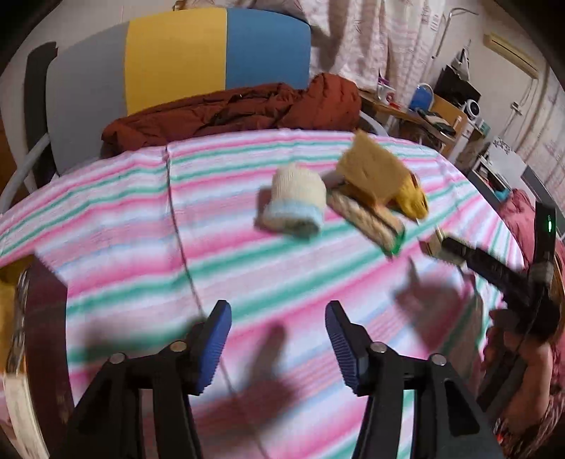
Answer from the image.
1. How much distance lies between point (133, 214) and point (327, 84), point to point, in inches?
around 18.1 in
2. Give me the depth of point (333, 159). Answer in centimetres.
around 32.7 cm
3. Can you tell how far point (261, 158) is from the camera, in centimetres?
around 28.6 cm
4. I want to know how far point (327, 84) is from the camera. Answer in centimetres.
around 37.6 cm
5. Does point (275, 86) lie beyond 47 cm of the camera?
yep
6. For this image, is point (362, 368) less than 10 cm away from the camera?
yep
